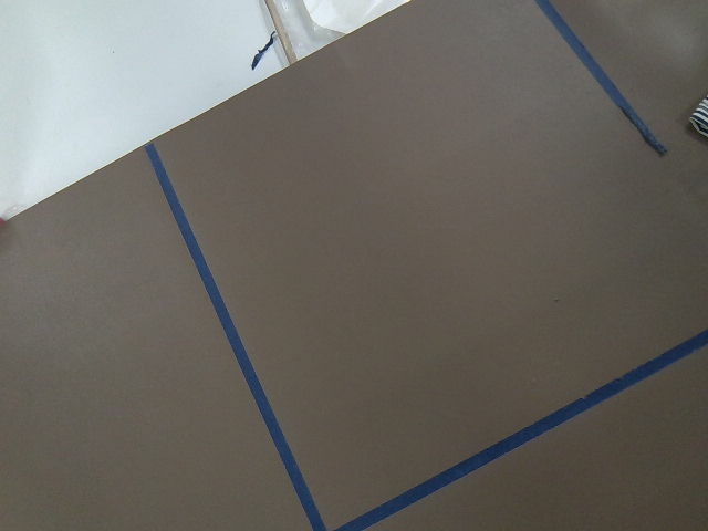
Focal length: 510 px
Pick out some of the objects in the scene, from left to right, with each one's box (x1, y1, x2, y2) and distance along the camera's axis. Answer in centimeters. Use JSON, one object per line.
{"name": "wooden stick", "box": [264, 0, 298, 64], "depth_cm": 61.9}
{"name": "blue tape strip", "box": [535, 0, 667, 155], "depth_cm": 46.2}
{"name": "black and white striped object", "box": [689, 96, 708, 136], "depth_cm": 44.2}

